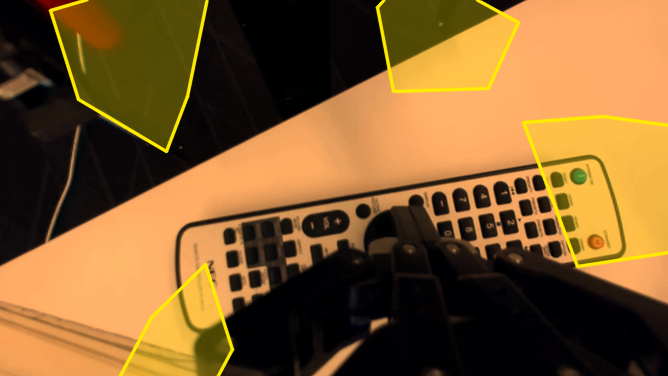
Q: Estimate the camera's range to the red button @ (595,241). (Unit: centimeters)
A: I'd say 18.7 centimetres.
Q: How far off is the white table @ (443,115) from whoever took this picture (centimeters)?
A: The camera is 21.0 centimetres from the white table @ (443,115).
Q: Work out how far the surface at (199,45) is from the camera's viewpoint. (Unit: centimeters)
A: 96.5 centimetres from the camera.
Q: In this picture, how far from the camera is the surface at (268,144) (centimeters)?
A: It's 20.1 centimetres away.
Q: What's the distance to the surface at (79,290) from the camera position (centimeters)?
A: 18.5 centimetres.
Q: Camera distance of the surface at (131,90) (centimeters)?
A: It's roughly 95.4 centimetres from the lens.
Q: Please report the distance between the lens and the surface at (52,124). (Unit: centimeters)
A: Roughly 12.8 centimetres from the viewpoint.
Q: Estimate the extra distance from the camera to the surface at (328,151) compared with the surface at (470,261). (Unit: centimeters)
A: Just about 8.3 centimetres.
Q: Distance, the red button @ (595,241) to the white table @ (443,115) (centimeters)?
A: They're about 9.7 centimetres apart.
